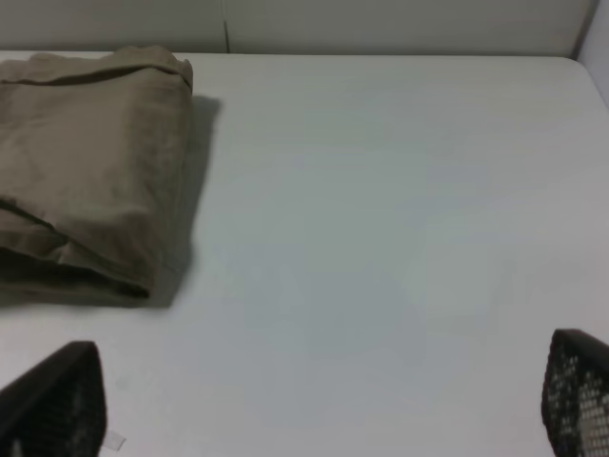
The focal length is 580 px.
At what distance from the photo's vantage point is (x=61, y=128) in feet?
1.65

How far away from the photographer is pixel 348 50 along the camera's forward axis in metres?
0.67

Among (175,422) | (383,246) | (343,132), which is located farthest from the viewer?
(343,132)

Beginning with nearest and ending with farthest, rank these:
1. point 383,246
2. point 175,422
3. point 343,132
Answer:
point 175,422 < point 383,246 < point 343,132

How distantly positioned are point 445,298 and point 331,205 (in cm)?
12.9

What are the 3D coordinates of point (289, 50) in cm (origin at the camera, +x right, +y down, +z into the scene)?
(-1.9, -20.4, 66.9)

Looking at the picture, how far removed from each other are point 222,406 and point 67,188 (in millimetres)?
197

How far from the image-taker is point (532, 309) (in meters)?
0.44

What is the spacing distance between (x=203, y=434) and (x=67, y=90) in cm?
35.2

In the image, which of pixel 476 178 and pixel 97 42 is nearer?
pixel 476 178

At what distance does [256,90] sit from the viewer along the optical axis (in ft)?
2.02

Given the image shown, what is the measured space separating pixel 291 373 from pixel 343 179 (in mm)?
199

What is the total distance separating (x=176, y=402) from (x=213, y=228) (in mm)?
155

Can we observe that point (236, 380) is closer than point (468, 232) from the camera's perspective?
Yes

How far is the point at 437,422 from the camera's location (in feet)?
1.24

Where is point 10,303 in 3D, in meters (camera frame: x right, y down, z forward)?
(-0.219, 0.055, 0.434)

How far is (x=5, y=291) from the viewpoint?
440 millimetres

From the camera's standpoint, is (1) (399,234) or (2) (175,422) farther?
(1) (399,234)

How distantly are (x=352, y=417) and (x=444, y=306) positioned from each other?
0.376ft

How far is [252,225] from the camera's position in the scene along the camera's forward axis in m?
0.49

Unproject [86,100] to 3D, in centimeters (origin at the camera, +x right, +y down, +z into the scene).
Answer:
(-20.0, -11.7, 53.2)

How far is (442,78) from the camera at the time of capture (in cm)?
63.7

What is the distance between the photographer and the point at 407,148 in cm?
55.9
